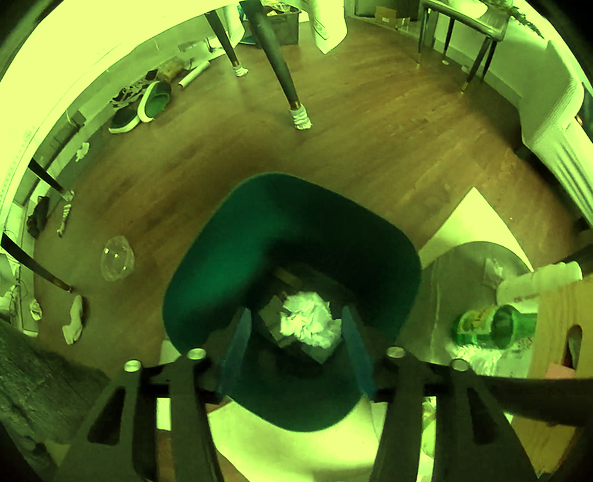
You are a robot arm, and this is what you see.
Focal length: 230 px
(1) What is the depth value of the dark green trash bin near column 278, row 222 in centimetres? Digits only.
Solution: 33.9
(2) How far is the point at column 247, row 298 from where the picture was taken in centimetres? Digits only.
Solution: 42.4
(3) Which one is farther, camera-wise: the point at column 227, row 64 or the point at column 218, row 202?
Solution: point at column 227, row 64
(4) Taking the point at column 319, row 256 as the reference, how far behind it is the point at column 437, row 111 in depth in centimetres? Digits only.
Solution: 21.4
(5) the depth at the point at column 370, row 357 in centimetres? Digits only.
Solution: 7.7
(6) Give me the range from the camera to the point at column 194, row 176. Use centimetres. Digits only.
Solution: 61.7
